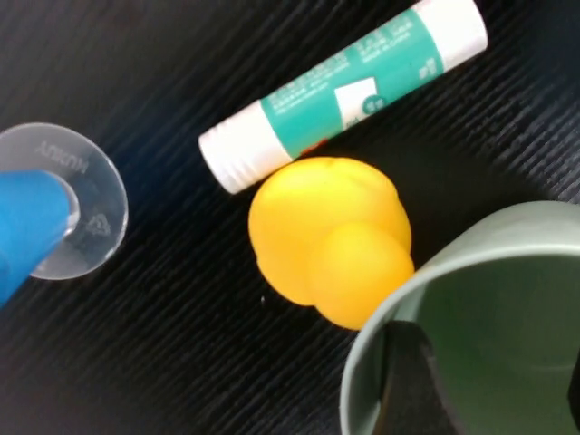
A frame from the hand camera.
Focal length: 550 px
How far back from the lens is the surface at (222, 47) in inches? Answer in a sentence.
Looking through the camera, the surface at (222, 47) is about 6.8 in away.
How far back from the lens is the glue stick at (344, 91) in inches? Answer in a sentence.
Looking through the camera, the glue stick at (344, 91) is about 6.0 in away.
How far back from the lens is the green cup at (489, 300) in inches? Answer in a sentence.
Looking through the camera, the green cup at (489, 300) is about 7.0 in away.
